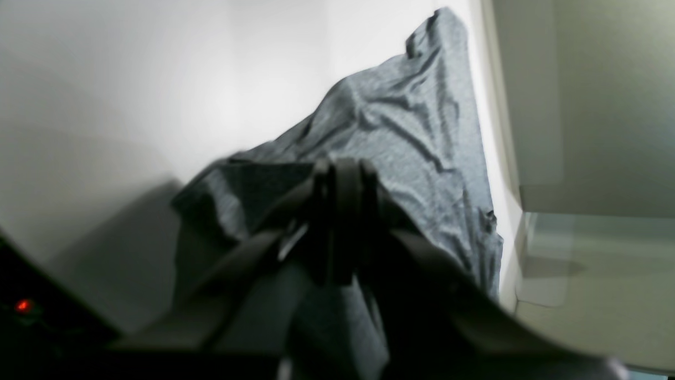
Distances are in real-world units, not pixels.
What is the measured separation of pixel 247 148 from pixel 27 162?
4.71 inches

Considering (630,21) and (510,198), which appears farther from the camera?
(510,198)

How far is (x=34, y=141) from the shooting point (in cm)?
14.5

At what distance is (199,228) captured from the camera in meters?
0.189

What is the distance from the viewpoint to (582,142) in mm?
636

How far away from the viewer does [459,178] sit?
495 mm

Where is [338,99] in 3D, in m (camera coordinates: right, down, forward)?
(0.001, -0.088, 0.294)

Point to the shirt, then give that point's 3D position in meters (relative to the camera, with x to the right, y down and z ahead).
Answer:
(410, 137), at (0.095, -0.068, 0.394)

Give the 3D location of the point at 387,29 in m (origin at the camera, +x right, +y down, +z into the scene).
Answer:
(0.062, -0.197, 0.371)

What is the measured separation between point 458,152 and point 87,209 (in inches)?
18.56

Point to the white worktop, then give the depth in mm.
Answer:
[116, 92], 171 mm

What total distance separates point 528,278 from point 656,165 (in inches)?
14.93

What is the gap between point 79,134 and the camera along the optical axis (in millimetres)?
158

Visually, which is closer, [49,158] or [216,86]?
[49,158]

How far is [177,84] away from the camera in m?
0.194

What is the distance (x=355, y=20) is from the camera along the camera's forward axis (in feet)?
1.076

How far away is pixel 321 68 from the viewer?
0.289m

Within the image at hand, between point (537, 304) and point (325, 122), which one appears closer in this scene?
point (325, 122)

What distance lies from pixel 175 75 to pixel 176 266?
4.79 inches
